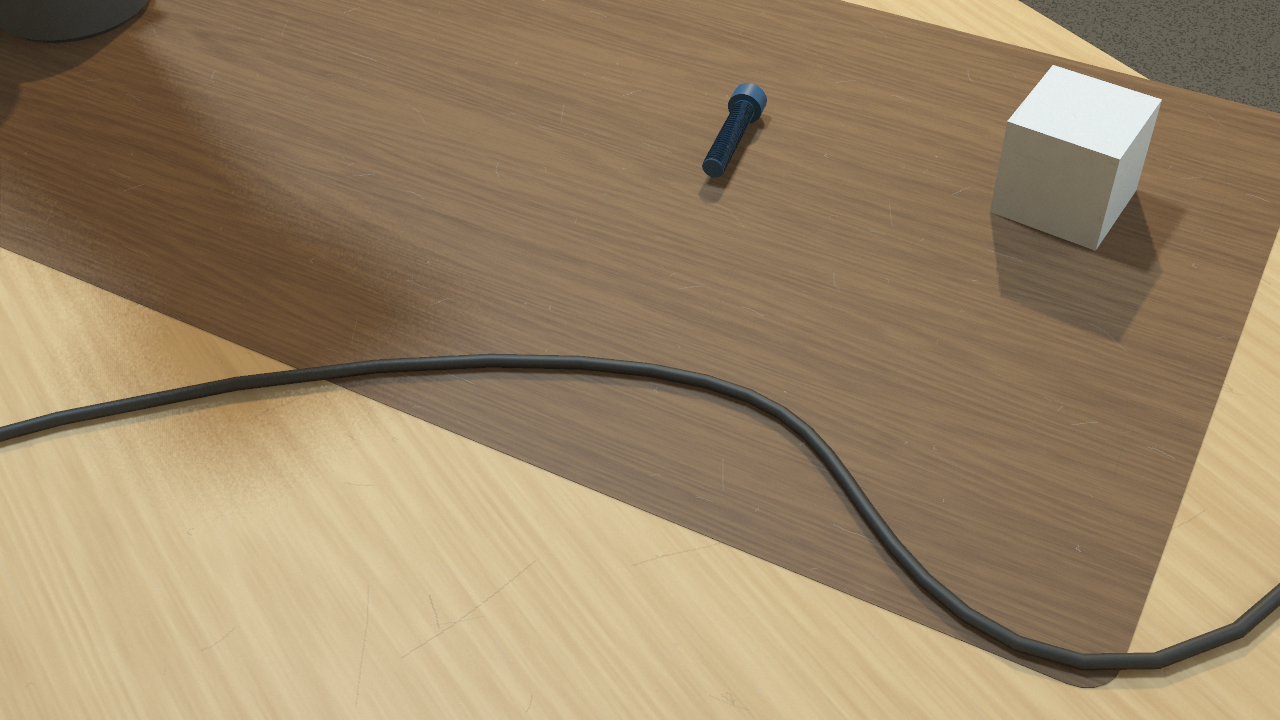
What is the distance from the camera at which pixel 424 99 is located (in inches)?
26.32

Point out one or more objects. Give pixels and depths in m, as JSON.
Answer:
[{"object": "block", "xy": [1073, 156], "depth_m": 0.564}]

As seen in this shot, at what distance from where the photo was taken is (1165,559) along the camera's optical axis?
1.568 ft

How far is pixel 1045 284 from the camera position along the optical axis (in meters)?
0.572

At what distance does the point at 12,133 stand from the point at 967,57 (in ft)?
1.440

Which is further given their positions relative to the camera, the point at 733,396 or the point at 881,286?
the point at 881,286

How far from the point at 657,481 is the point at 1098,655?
15.4 centimetres

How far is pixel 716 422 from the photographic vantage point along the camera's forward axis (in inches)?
20.64

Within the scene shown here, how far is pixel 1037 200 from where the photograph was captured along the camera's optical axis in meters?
0.586

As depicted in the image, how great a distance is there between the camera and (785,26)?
705 mm

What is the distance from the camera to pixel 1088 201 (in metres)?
0.573

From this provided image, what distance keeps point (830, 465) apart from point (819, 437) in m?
0.013

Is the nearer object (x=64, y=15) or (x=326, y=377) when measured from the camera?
(x=326, y=377)

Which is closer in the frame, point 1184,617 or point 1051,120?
point 1184,617

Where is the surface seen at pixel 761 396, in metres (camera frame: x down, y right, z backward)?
(0.013, 0.044, -0.526)

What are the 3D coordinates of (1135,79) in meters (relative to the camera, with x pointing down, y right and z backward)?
(-0.129, 0.227, -0.668)

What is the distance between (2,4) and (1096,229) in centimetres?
51.2

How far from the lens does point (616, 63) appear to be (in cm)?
68.6
